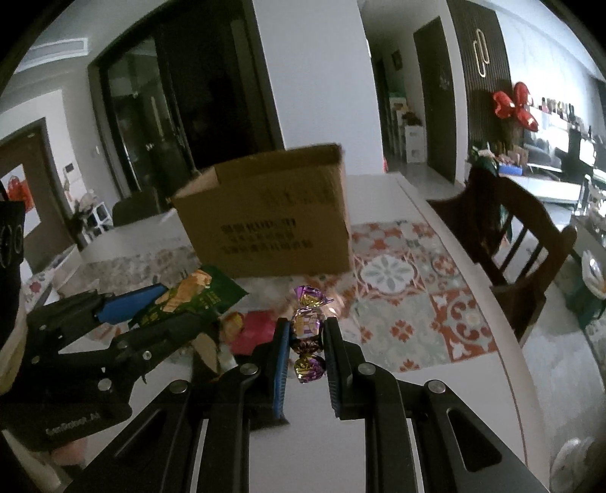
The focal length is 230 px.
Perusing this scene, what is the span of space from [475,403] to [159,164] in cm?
214.0

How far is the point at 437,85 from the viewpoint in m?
1.96

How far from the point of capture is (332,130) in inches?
48.56

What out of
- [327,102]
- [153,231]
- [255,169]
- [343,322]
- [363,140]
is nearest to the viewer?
[343,322]

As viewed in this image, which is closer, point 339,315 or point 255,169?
point 339,315

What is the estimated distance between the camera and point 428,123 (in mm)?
2574

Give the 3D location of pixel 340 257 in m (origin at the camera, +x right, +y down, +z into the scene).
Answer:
(0.044, -0.005, 0.307)

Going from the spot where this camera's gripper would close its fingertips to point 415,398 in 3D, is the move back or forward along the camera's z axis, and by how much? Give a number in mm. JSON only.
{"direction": "back", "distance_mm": 65}

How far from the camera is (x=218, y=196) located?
10.49 inches

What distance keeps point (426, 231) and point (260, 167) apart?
310mm

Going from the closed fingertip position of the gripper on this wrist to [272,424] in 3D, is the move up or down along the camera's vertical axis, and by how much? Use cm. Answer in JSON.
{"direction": "down", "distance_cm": 11.1}

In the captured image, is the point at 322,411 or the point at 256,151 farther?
the point at 256,151

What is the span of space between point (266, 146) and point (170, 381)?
1.54 metres

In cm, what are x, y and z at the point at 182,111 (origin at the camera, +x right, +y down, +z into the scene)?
(-91.0, -109.0, 127.0)

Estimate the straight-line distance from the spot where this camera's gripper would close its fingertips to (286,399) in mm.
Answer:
116

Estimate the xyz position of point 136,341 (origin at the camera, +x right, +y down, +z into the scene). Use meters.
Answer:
(-0.081, 0.038, 0.085)

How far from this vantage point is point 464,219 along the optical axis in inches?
20.34

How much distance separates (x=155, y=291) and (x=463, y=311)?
12.16 inches

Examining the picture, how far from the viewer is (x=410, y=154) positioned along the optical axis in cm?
299.4

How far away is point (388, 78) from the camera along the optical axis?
3043mm

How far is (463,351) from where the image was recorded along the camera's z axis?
0.19m

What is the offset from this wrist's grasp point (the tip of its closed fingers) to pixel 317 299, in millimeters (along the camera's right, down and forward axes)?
(5, -15, 4)

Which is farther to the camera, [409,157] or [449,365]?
[409,157]

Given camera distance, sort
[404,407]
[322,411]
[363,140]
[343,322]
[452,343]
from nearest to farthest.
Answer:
[404,407] → [322,411] → [452,343] → [343,322] → [363,140]

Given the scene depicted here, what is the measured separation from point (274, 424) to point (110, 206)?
7.971 feet

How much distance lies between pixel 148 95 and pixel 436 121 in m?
3.22

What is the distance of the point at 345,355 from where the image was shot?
0.09 m
